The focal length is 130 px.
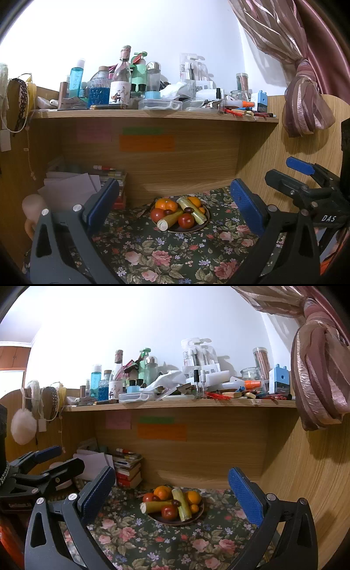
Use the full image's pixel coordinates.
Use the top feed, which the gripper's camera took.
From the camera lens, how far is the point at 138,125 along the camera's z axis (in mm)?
470

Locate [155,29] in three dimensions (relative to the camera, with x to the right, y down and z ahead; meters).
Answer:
(-0.085, -0.476, 0.420)

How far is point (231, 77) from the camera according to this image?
1.773 feet

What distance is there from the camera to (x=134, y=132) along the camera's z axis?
0.471m

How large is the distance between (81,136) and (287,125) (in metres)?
0.666

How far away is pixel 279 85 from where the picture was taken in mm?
369

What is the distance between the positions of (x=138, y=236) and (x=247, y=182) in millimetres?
482

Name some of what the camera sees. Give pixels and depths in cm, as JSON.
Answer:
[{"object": "wooden shelf", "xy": [153, 113], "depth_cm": 26.4}, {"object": "dark round plate", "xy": [197, 228], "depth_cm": 32.4}]

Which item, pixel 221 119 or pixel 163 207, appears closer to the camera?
pixel 221 119

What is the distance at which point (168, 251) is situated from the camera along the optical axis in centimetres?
25.9

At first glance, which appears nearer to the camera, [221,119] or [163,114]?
[163,114]

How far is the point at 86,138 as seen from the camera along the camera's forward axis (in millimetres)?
426

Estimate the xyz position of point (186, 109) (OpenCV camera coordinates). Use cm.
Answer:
(2.5, -6.9, 28.8)

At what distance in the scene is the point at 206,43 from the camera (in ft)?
1.580

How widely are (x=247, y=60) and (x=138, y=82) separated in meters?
0.547

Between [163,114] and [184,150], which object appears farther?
[184,150]

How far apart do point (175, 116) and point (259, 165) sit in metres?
0.404

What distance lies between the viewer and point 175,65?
1.556 feet
